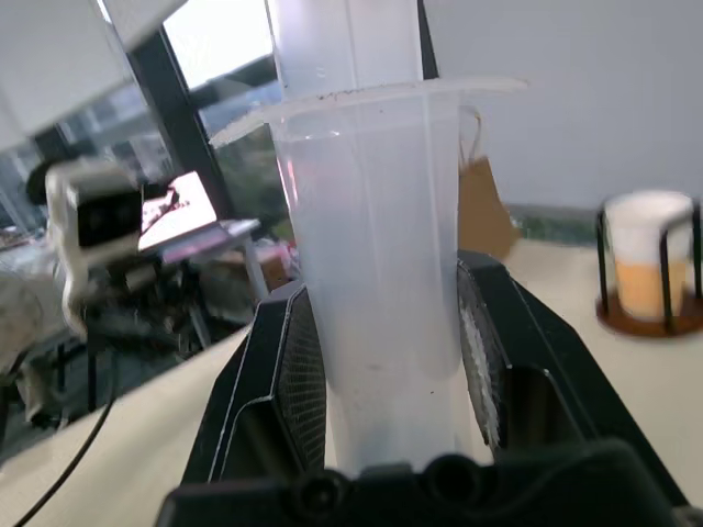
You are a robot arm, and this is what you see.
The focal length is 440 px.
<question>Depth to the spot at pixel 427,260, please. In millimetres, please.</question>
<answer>About 83 millimetres from the camera.</answer>
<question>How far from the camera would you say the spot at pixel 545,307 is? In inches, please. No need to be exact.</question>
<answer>Approximately 3 inches.</answer>
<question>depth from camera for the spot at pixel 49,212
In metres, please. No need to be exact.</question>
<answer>Close to 0.26 metres.</answer>
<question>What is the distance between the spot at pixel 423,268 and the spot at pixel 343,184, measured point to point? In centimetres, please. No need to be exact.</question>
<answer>Close to 2 centimetres.</answer>
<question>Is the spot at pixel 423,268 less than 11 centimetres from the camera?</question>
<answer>yep</answer>
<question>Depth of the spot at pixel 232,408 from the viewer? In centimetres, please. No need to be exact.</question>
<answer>That's 6 centimetres.</answer>
